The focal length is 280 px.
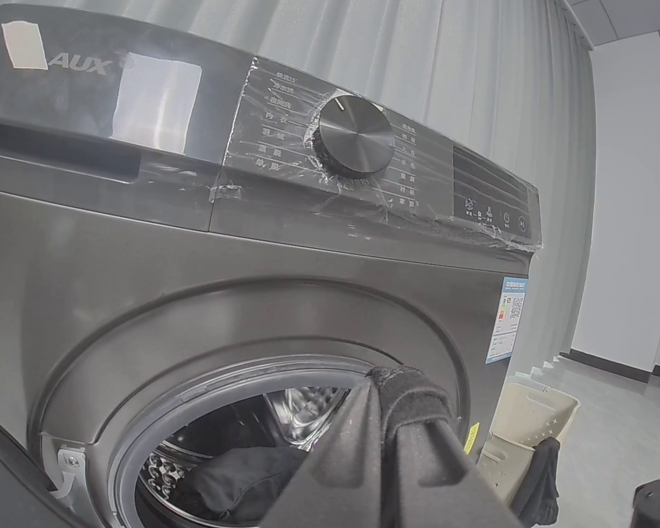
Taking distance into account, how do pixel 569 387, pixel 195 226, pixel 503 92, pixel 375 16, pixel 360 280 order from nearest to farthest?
pixel 195 226
pixel 360 280
pixel 375 16
pixel 503 92
pixel 569 387

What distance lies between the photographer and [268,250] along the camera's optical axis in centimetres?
18.3

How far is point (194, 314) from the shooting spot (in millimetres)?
186

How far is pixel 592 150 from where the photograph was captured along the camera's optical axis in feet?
5.194

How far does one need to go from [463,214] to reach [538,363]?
1.993 m

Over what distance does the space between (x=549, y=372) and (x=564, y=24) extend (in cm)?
276.6

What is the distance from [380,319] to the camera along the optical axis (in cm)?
24.3

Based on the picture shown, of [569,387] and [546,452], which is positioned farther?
[569,387]

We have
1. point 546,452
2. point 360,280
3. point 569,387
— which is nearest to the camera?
point 360,280

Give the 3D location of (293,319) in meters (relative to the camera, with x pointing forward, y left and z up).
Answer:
(0.214, 0.028, -0.041)

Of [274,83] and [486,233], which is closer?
[274,83]

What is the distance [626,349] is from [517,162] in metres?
1.778

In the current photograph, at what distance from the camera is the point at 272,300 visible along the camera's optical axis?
20.4cm

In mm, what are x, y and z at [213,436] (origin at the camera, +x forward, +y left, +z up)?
(513, 236, -341)

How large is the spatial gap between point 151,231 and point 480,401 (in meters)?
0.388

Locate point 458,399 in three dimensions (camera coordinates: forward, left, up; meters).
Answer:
(0.310, -0.150, -0.170)

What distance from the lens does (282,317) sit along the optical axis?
21.0 centimetres

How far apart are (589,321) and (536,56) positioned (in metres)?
2.006

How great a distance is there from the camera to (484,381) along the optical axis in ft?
1.024

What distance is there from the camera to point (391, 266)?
8.76 inches

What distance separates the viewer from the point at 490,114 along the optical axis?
983 mm

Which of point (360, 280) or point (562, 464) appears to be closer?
point (360, 280)

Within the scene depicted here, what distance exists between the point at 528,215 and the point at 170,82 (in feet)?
1.229
